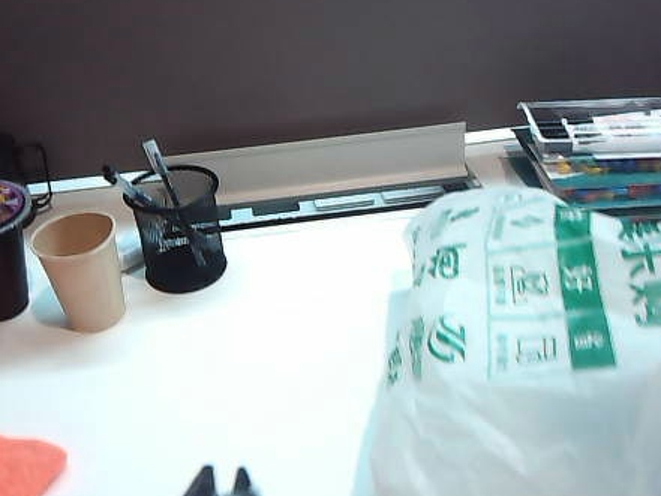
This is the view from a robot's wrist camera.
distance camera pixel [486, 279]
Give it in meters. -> approx. 0.437m
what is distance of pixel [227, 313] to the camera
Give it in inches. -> approx. 24.9in
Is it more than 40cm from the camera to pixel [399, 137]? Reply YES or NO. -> YES
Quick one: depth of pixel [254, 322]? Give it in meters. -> approx. 0.620m
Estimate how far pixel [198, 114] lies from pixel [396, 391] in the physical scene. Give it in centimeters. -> approx. 48.9cm
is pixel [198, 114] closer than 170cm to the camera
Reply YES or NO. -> YES
